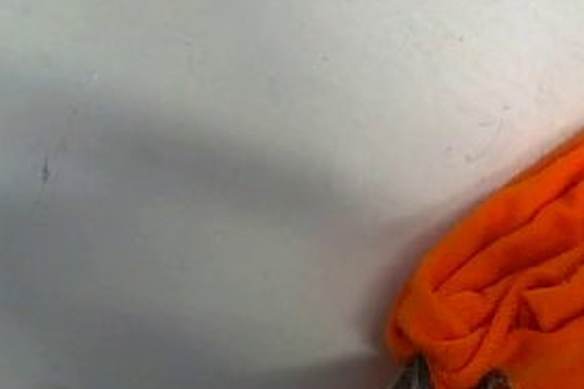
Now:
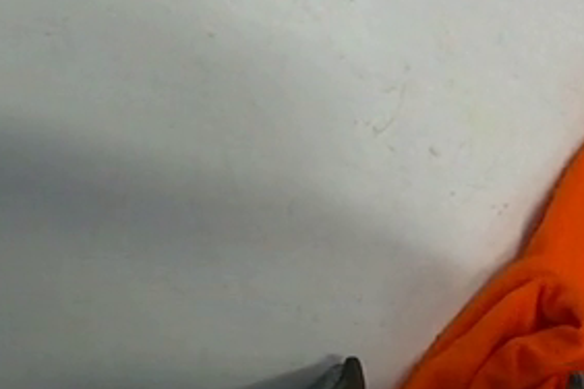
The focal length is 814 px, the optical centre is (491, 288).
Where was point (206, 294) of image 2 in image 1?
[287, 280]
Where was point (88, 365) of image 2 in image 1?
[176, 322]
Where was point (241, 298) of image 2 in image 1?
[318, 289]
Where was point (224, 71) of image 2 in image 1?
[333, 90]
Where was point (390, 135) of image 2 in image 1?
[481, 164]
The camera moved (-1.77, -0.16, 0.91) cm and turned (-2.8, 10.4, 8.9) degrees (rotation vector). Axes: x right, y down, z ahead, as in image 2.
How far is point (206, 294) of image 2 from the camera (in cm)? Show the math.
Same point in image 1: (287, 280)
Lens distortion: small
Corrected for the turn = (287, 280) rotated by (2.8, -10.4, -8.9) degrees = (119, 284)
Parallax in x = 119 - 206 = -87 px
Pixels from centre = 119 - 491 = -372 px
Depth = (focal length * move right - pixels from centre * move ahead) / parallax = (814 * (-1.77) - (-372) * 0.91) / (-87) = (-1440.78 - (-338.52)) / (-87) = -1102.26 / (-87) = 12.7 cm
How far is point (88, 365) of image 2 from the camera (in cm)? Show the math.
Same point in image 1: (176, 322)
Lens distortion: small
Corrected for the turn = (176, 322) rotated by (2.8, -10.4, -8.9) degrees = (0, 348)
Parallax in x = 0 - 88 = -88 px
Pixels from centre = 0 - 491 = -491 px
Depth = (focal length * move right - pixels from centre * move ahead) / parallax = (814 * (-1.77) - (-491) * 0.91) / (-88) = (-1440.78 - (-446.81)) / (-88) = -993.97 / (-88) = 11.3 cm
